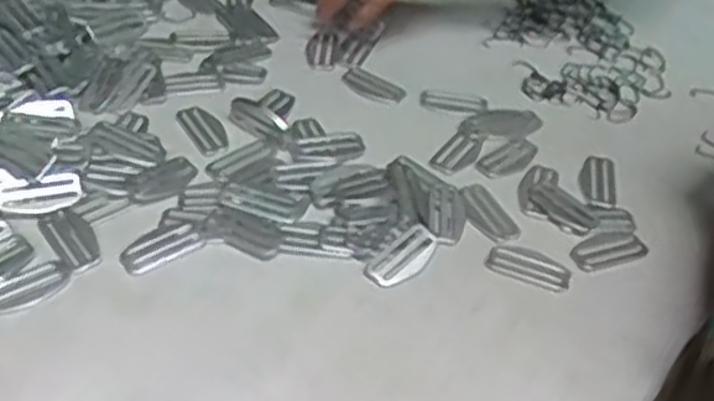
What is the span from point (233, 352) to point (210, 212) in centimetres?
11.8

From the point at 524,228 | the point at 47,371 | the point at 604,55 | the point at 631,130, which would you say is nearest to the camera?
the point at 47,371

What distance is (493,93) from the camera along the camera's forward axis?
2.550 feet

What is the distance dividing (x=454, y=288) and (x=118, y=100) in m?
0.324

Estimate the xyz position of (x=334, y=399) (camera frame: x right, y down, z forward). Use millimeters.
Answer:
(-14, 125, 540)

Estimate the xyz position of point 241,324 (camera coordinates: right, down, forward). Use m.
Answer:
(-0.077, 0.083, 0.570)

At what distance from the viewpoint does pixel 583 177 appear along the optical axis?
69.6cm

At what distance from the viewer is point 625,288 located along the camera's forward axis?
24.17 inches

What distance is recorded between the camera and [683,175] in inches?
28.59

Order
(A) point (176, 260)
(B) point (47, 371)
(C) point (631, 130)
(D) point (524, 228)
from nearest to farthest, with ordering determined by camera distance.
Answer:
(B) point (47, 371) < (A) point (176, 260) < (D) point (524, 228) < (C) point (631, 130)

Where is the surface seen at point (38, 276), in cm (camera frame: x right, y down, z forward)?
(-21.4, 5.1, 56.9)

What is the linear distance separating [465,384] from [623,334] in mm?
115

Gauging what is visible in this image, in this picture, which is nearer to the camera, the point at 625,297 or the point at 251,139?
the point at 625,297

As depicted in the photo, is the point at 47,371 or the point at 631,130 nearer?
the point at 47,371

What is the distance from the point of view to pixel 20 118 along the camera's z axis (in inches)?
25.86

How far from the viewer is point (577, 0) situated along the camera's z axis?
888 mm

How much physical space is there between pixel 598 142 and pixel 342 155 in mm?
223

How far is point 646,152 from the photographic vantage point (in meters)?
0.716

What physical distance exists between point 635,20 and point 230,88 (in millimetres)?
427

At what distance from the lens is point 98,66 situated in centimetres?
72.5

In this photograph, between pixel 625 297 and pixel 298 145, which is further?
pixel 298 145

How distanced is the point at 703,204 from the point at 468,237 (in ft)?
0.685

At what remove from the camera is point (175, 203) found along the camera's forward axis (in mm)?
631
